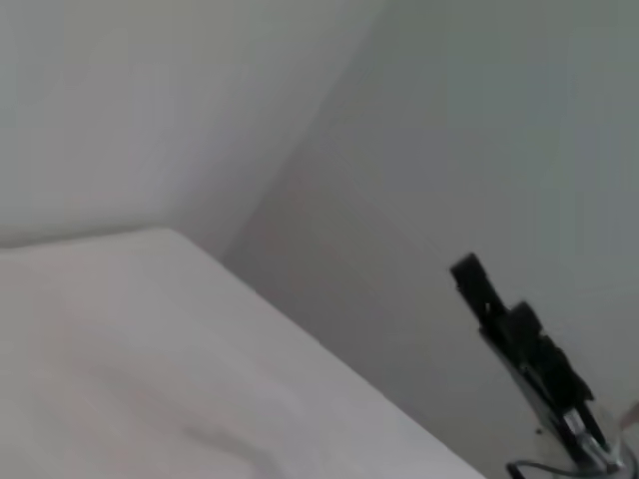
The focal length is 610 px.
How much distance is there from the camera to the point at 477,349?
90.9 centimetres

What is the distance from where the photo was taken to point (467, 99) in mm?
867

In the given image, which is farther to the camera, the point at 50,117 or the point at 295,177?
the point at 295,177

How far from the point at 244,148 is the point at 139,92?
0.918ft

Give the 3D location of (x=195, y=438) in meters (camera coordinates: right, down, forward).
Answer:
(-0.092, 0.155, 0.481)

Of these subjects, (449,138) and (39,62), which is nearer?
(39,62)

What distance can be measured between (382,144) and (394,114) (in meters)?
0.047

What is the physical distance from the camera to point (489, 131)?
33.96 inches

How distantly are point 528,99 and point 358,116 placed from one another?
0.783 ft

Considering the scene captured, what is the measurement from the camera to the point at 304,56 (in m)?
0.812

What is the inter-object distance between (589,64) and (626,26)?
0.063 m

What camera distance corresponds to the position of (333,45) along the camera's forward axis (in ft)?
2.874

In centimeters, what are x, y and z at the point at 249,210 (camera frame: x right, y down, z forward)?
(-10.6, -5.3, 100.5)

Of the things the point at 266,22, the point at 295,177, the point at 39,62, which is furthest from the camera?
the point at 295,177

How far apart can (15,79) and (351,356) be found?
66.7 cm

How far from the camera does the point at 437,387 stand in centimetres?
93.5

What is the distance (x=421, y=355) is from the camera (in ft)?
3.063

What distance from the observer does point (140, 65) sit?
54.2 centimetres

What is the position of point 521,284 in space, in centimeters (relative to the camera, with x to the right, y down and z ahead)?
(30.0, 6.1, 87.8)

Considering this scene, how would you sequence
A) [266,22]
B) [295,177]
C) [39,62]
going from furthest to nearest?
1. [295,177]
2. [266,22]
3. [39,62]

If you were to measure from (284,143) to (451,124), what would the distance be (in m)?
0.255

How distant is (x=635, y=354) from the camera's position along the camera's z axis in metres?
0.847

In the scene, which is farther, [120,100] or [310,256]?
[310,256]
